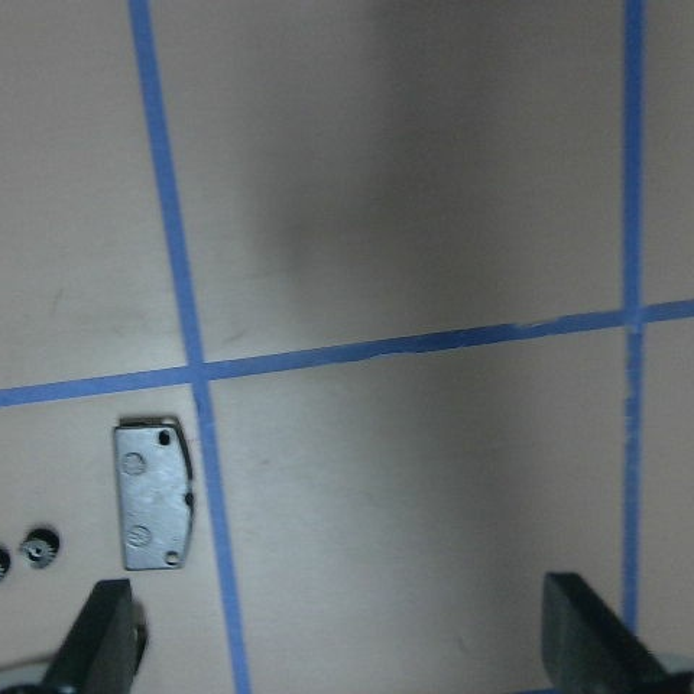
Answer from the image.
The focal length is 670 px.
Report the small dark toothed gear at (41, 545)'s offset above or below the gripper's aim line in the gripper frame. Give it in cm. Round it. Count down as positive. 9
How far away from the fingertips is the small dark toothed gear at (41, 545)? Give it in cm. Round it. 29
